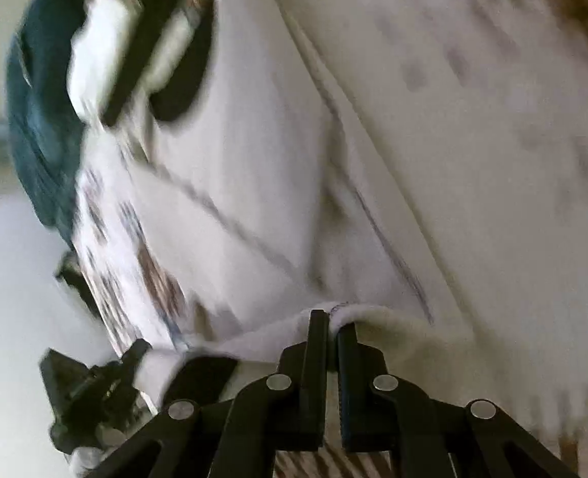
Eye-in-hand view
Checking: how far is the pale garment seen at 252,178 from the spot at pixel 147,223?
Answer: approx 268 mm
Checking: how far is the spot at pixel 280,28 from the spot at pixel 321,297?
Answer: approx 228 mm
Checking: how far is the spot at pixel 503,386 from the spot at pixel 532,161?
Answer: approx 150 mm
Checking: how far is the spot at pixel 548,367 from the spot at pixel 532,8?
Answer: approx 220 mm
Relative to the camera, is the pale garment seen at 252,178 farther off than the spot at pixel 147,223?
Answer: no
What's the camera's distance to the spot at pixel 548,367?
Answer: About 139 mm from the camera.
